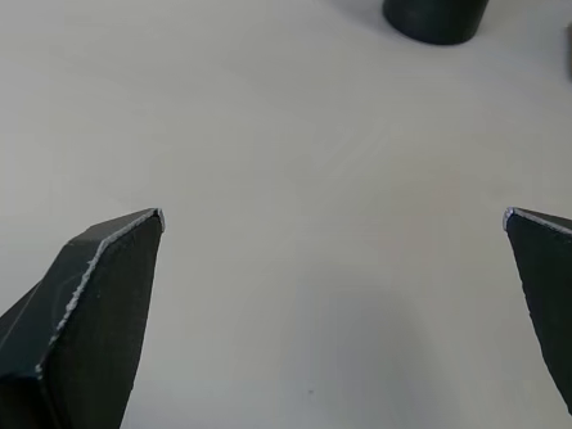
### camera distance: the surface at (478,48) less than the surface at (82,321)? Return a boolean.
false

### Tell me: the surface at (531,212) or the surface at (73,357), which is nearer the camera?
In the depth comparison of the surface at (531,212) and the surface at (73,357), the closer one is the surface at (73,357).

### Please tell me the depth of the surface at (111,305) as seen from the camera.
The distance between the lens and the surface at (111,305) is 7.4 cm.

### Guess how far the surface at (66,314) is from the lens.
Relative to the camera, the surface at (66,314) sits at a depth of 6.4 cm.

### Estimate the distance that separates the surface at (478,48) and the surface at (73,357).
The 3D distance between the surface at (478,48) and the surface at (73,357) comes to 23.1 cm.

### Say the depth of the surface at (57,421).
Seen from the camera, the surface at (57,421) lies at a depth of 6.2 cm.

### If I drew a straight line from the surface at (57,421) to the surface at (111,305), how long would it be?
In the real scene, the surface at (57,421) and the surface at (111,305) are separated by 1.7 cm, point to point.

